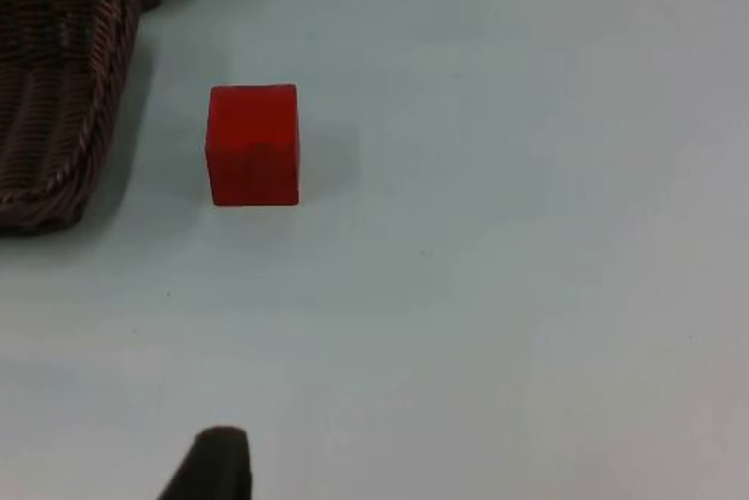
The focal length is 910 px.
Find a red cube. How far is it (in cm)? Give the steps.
Pixel: (251, 146)
Endpoints: (252, 86), (252, 206)
Span in the image = 206 - 86 = 120 px
Real span ≈ 6.7 cm
Distance = focal length * real span / span in the image = 910 * 6.7 / 120 = 50.8 cm
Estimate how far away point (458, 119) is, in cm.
56.0
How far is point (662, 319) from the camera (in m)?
0.46
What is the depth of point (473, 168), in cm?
53.3
